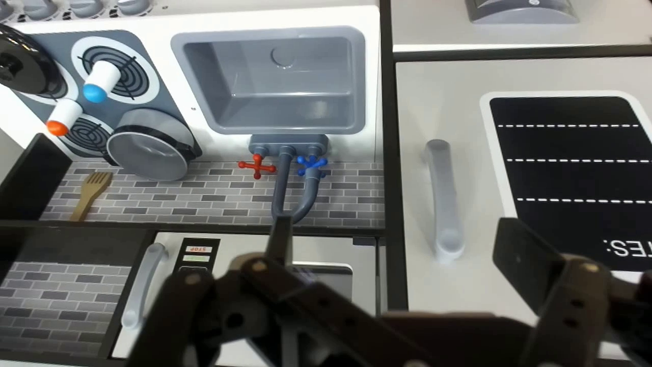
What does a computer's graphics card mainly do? It processes and renders the images that are shown on the screen.
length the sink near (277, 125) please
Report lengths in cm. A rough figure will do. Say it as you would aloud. Twenty-six centimetres.
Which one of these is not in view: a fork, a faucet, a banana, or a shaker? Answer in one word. Banana
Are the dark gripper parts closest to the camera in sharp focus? No, the dark gripper parts closest to the camera look blurry.
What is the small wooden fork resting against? The grey brick-patterned backsplash
